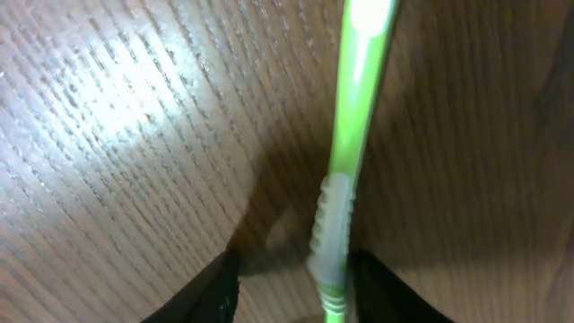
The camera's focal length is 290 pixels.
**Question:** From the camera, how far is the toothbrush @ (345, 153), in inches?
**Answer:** 3.0 in

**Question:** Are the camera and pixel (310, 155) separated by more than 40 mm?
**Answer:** yes

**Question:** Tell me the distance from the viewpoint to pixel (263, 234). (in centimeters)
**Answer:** 9.2 cm

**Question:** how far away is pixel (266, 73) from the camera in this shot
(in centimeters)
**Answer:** 7.1 cm

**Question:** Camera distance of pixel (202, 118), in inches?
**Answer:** 3.0 in

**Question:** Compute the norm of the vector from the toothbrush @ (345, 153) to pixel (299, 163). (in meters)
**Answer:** 0.013 m

